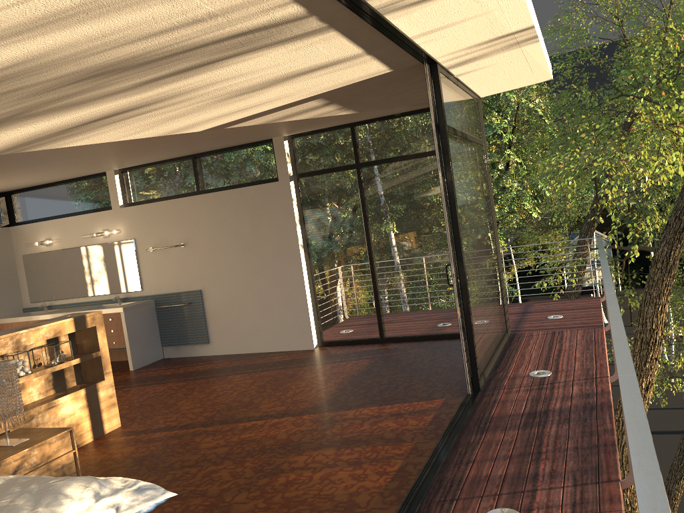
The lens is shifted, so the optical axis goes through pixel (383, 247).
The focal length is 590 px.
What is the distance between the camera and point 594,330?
19.2 feet

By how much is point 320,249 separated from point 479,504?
4.34 metres

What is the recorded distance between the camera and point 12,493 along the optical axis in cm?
217

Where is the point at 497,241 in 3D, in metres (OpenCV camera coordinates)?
(1.17, -0.06, 6.05)

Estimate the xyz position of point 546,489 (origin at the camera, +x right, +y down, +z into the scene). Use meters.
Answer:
(0.79, 1.17, 2.85)

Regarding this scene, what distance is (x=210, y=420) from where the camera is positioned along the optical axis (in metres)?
4.70

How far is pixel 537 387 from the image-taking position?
14.3ft

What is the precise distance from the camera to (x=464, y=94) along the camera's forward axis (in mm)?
5281

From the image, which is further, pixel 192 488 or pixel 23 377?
pixel 23 377

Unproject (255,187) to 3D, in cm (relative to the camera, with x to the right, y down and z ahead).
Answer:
(-149, -70, 688)

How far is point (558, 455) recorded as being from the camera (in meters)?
3.20

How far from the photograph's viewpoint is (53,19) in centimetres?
229

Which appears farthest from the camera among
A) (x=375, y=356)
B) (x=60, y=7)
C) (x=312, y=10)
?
(x=375, y=356)

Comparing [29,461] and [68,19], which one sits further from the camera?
[29,461]

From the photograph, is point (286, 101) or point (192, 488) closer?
point (192, 488)

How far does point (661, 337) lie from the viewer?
26.6ft

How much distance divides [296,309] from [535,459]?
13.6 ft

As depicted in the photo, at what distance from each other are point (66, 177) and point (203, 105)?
14.7 ft

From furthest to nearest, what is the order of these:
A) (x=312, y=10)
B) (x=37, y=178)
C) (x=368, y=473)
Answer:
1. (x=37, y=178)
2. (x=368, y=473)
3. (x=312, y=10)

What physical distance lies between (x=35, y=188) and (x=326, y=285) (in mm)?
4505

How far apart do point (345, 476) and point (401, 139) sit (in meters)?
3.93

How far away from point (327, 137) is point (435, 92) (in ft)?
8.17

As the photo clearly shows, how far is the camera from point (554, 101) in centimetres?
975
